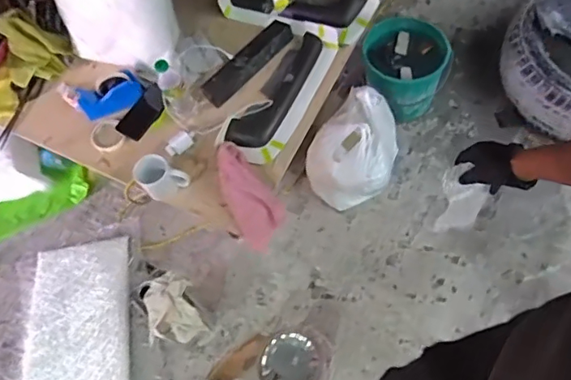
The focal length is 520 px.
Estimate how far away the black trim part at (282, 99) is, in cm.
140.0
